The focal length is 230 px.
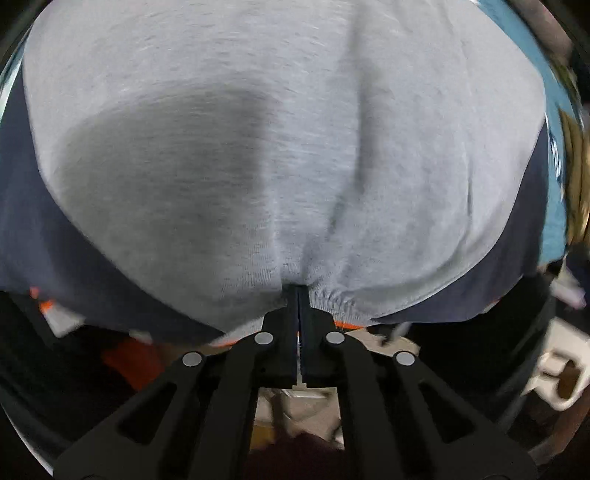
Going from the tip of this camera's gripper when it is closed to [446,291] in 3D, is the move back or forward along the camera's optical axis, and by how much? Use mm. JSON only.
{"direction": "forward", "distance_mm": 45}

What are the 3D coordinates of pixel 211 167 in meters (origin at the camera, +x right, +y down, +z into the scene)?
(-0.042, -0.035, 0.104)

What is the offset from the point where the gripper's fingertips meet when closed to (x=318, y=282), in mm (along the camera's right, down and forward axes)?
(15, -8, 4)

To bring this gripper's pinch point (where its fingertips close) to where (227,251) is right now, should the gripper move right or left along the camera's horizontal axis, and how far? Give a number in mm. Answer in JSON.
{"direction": "left", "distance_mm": 36}

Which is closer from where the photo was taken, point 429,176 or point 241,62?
point 241,62

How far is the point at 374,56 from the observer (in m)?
0.103

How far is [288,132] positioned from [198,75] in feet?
0.202

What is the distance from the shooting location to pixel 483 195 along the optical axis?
0.478 feet

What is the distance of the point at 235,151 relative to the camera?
0.104 meters

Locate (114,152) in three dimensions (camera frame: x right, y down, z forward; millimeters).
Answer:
(-101, -48, 90)

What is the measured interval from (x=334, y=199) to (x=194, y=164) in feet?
0.250

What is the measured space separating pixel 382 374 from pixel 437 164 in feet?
0.443

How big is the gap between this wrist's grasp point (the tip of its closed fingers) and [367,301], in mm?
53

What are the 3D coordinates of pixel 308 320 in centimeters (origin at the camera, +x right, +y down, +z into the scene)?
(0.6, 3.5, 9.4)

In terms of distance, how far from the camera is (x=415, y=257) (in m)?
0.144

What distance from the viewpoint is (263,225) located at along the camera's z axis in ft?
0.378

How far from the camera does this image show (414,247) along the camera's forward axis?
140 millimetres

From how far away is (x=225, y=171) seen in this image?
0.106m

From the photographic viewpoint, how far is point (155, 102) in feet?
0.288

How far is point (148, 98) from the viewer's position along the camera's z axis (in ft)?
0.284

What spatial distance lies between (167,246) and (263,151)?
0.071m

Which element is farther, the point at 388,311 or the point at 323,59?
the point at 388,311

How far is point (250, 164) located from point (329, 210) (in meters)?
0.049
